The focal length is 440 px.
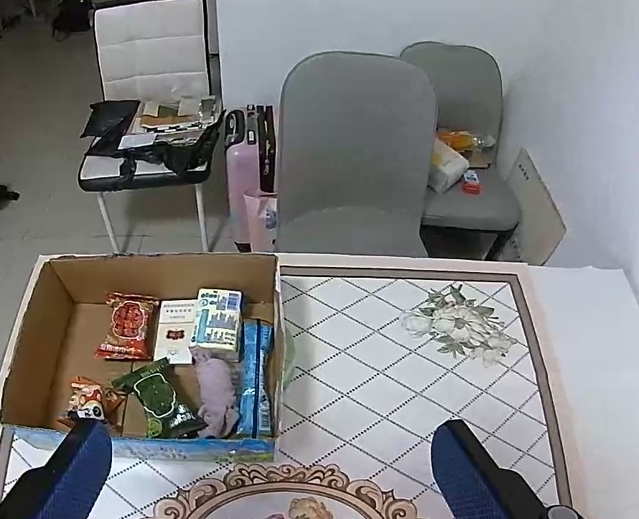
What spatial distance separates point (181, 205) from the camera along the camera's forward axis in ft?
5.929

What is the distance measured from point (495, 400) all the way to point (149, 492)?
50.3 cm

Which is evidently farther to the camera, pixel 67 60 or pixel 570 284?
pixel 67 60

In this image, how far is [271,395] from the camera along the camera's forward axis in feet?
1.840

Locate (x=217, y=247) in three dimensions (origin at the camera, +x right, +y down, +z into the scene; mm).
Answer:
(-388, -49, 1672)

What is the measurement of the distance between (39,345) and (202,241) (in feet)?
3.624

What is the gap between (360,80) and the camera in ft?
3.249

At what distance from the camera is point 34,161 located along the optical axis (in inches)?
78.06

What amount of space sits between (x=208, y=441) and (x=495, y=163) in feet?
4.685

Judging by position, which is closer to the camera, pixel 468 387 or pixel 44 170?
pixel 468 387

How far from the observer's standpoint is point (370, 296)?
0.700 meters

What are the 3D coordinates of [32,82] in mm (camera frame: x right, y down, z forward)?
(-2051, -1381, 2581)

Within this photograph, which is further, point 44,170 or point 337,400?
point 44,170

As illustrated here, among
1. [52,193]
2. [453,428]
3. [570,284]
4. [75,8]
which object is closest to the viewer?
[453,428]

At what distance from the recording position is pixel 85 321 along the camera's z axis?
60.8 centimetres

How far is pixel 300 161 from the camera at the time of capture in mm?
1104

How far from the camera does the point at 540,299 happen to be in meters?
0.732

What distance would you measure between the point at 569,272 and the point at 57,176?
2.149 metres

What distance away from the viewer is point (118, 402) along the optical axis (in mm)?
529

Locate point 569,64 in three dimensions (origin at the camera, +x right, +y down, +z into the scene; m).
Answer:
(0.720, -0.565, 1.026)

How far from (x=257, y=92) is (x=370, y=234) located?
67.1cm

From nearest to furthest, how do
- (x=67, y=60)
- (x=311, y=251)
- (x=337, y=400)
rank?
(x=337, y=400)
(x=311, y=251)
(x=67, y=60)

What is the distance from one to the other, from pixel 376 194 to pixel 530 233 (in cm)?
52.1
